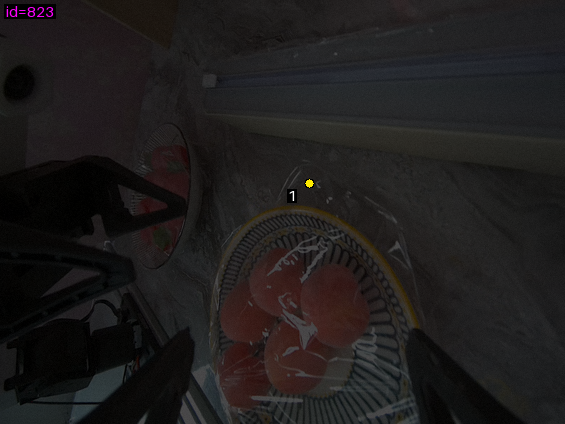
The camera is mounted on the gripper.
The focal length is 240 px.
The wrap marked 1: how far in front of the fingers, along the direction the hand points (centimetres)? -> 15.5
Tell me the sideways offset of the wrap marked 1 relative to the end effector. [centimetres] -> 1.1 right
